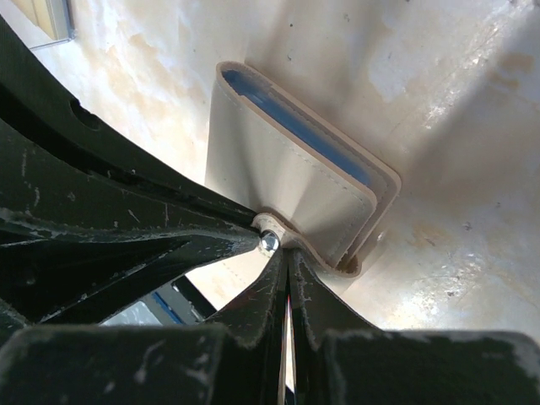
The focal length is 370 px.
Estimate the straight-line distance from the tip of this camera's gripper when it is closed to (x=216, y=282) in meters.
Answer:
0.135

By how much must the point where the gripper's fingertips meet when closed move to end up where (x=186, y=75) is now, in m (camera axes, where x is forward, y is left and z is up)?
(0.018, 0.046, 0.078)

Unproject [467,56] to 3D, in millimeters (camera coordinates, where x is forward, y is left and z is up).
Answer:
(83, -47, 35)

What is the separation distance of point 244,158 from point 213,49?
46 mm

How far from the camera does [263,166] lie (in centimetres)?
13.1

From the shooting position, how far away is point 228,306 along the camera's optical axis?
0.291ft

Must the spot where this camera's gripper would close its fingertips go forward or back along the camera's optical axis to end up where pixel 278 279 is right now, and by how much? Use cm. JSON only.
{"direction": "back", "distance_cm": 4.2}

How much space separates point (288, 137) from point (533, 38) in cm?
6.9

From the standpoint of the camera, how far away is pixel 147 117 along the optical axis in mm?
214

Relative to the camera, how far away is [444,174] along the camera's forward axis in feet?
0.337

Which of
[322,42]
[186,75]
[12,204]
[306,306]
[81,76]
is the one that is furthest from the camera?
[81,76]

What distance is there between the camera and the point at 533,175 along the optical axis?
86 mm

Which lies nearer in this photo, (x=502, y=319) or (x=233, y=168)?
(x=502, y=319)

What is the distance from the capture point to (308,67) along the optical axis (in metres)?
0.118

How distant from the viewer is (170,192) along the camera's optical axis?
0.116 metres

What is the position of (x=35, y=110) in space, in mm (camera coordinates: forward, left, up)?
(80, 49, 19)

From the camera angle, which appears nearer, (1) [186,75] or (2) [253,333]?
(2) [253,333]

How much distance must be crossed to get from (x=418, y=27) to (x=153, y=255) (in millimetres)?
102

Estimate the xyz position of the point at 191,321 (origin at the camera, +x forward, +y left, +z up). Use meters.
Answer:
(0.361, 0.076, -0.116)

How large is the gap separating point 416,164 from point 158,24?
0.413 ft

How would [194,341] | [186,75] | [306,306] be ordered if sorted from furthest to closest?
[186,75], [306,306], [194,341]

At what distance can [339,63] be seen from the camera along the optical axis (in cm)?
10.9

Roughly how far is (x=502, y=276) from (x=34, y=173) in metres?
0.124

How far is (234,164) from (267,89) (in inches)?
1.25

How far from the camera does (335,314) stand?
8.2 centimetres

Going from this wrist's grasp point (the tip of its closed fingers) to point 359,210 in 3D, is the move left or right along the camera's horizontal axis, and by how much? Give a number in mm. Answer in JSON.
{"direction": "right", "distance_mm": 20}

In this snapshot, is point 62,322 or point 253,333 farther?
point 62,322
